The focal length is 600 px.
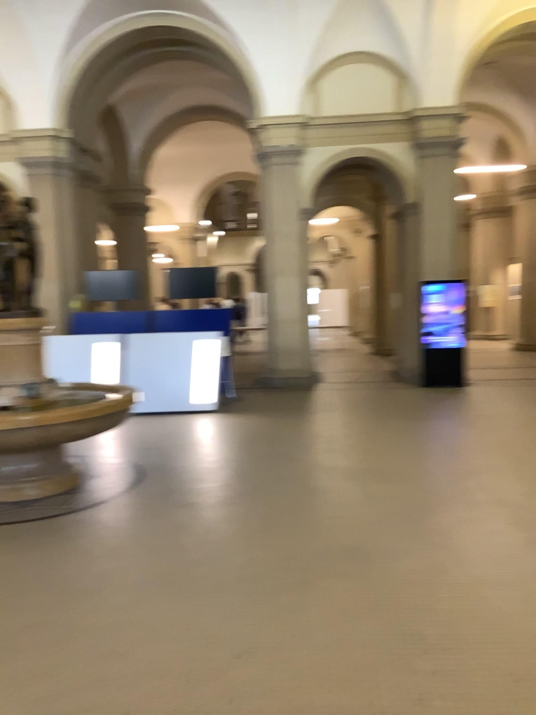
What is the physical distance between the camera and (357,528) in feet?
13.4

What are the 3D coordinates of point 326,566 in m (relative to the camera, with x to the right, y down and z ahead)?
(0.35, 1.27, 3.50)

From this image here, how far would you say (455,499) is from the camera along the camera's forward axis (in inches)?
179

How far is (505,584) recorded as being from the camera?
3.26m

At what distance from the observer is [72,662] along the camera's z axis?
2.66 meters

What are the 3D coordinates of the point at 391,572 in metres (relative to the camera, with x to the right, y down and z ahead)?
(0.71, 1.27, 3.41)

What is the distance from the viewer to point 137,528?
4184mm

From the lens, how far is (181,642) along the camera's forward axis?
2.78 metres

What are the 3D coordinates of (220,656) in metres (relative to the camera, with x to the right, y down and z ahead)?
(-0.21, 1.37, 2.67)

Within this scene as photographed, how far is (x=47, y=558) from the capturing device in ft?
12.3

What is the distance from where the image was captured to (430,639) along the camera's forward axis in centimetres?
274

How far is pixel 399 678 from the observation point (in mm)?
2473

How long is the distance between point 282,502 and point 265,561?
1025mm

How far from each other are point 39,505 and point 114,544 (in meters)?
1.03
